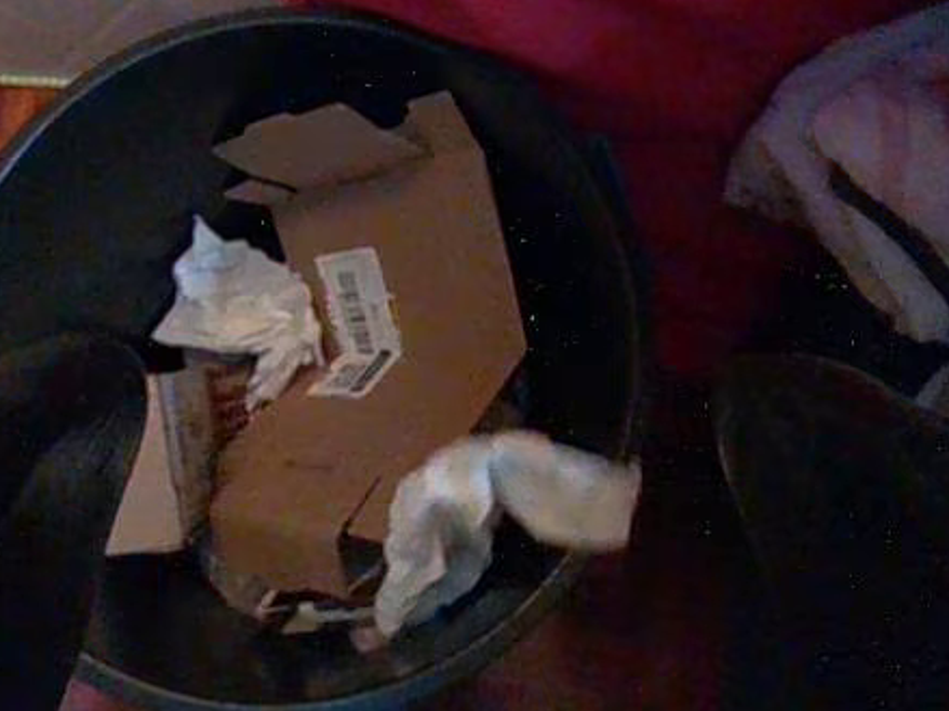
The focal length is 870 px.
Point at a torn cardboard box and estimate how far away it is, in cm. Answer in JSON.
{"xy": [388, 223], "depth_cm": 42.4}
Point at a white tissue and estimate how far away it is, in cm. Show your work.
Location: (243, 303)
Edge pixels: (173, 267), (303, 364)
Size in pixels = sqrt((303 - 173)^2 + (364 - 267)^2) = 162 px
Physical size ≈ 8.5 cm
Depth = focal length * physical size / size in pixels = 870 * 8.5 / 162 = 45.6 cm
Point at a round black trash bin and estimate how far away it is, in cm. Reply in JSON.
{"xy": [94, 253], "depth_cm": 40.4}
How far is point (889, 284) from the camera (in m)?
0.32
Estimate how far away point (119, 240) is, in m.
0.42
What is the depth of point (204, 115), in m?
0.39
